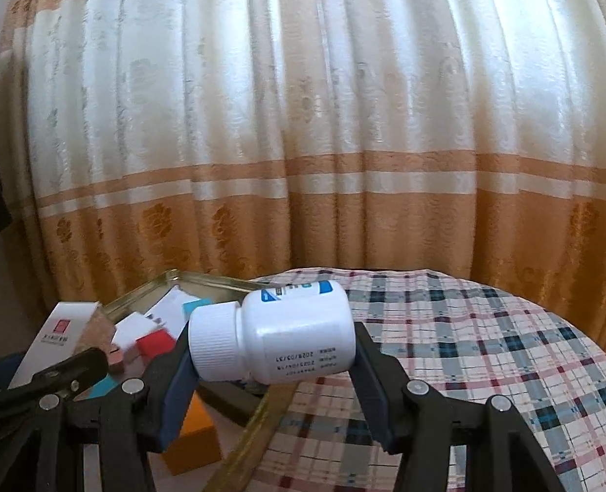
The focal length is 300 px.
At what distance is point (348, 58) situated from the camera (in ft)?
1.36

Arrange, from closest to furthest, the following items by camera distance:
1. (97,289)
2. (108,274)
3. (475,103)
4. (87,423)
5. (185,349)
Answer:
(87,423), (185,349), (475,103), (108,274), (97,289)

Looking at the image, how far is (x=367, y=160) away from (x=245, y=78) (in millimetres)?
281

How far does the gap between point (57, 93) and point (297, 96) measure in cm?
74.0

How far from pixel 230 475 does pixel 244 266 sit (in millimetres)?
493

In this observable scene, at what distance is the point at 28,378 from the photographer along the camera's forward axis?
3.82 inches

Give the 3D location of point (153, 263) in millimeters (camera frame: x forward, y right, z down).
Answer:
(632, -342, 40)

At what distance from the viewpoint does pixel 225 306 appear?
0.10 m

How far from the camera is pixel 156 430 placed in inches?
2.31

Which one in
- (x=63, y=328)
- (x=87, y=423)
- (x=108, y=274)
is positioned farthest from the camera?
(x=108, y=274)

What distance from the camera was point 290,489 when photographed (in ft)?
0.48

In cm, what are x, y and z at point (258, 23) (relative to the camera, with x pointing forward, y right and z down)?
(41.8, -6.7, -39.2)

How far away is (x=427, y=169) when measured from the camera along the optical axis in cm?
43.9

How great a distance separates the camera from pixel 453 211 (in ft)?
1.39

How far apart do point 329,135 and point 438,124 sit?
0.18 metres

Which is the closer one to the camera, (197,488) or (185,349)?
(185,349)

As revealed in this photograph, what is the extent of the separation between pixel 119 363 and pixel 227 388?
0.10 meters

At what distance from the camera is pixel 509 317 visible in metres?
0.29

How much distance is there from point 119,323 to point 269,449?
0.20 metres

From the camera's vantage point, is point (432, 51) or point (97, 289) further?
point (97, 289)

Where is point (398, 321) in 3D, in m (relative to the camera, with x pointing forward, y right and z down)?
(0.334, 0.114, 0.088)

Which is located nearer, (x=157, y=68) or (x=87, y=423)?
(x=87, y=423)

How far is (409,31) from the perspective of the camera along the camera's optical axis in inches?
14.67
